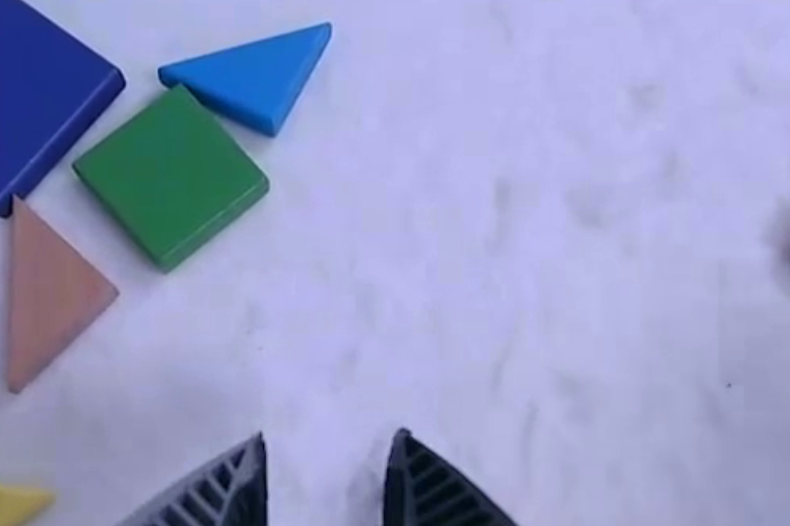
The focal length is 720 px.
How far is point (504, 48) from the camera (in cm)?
20.0
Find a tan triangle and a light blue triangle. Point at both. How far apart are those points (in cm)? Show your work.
Tan triangle: pixel (50, 290), depth ≈ 17.8 cm
Light blue triangle: pixel (254, 72), depth ≈ 19.2 cm
Offset in the image plane ≈ 7.7 cm
Depth offset = 19.2 − 17.8 = 1.4 cm
Total distance = √(offset in the image plane² + depth offset²) = √(7.7² + 1.4²) = 7.8 cm
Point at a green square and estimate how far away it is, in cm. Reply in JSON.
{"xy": [172, 174], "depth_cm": 18.3}
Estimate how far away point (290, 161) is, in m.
0.192
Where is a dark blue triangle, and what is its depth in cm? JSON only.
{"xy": [40, 88], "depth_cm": 18.9}
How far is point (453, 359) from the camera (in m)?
0.181
